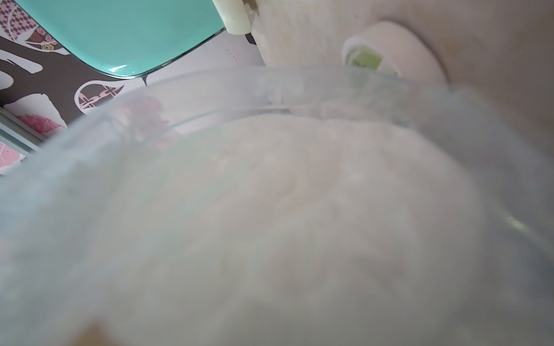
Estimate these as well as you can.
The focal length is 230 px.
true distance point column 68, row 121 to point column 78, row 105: 3.8 cm.
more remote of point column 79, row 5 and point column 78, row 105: Point column 78, row 105.
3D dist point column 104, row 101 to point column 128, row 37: 27.3 cm.
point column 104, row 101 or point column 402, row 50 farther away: Point column 104, row 101.
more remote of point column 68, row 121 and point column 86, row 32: Point column 68, row 121.
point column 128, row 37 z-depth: 22.4 cm.
